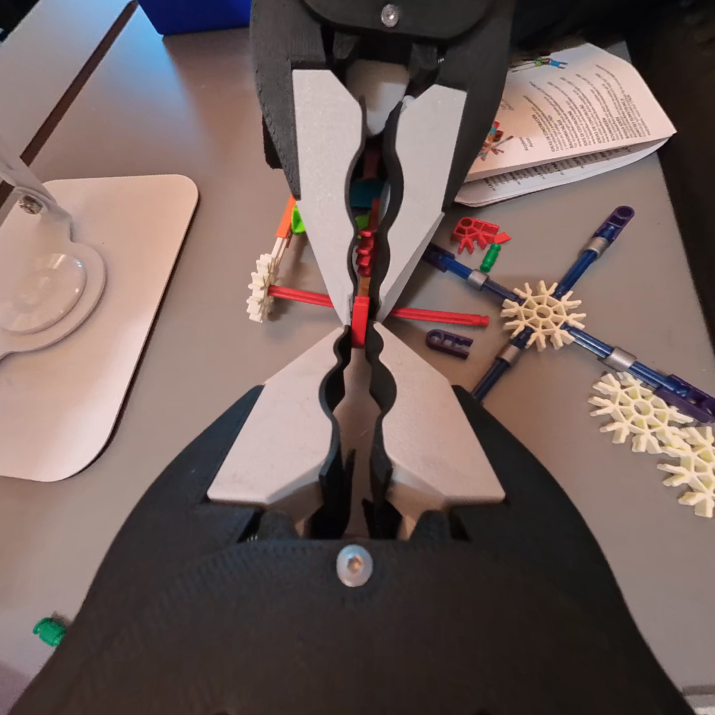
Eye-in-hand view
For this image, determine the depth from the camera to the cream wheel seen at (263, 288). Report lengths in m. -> 0.165
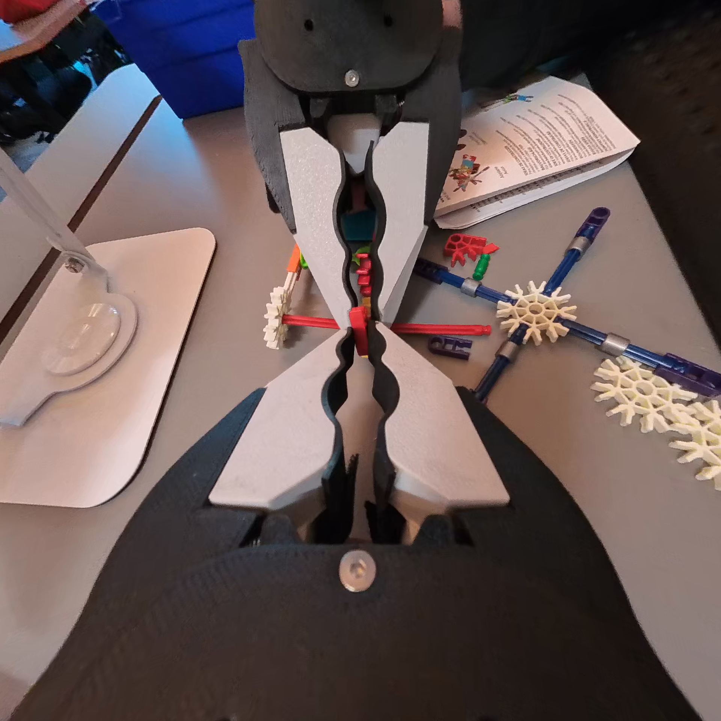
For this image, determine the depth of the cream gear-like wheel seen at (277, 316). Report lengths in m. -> 0.183
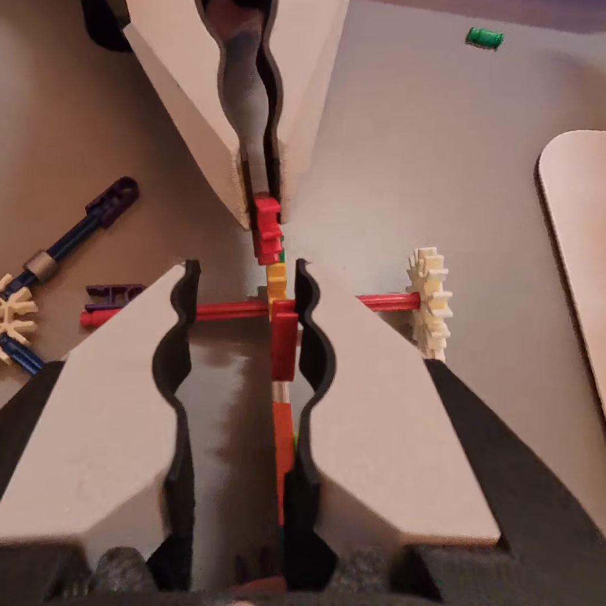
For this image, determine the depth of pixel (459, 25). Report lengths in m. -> 0.268
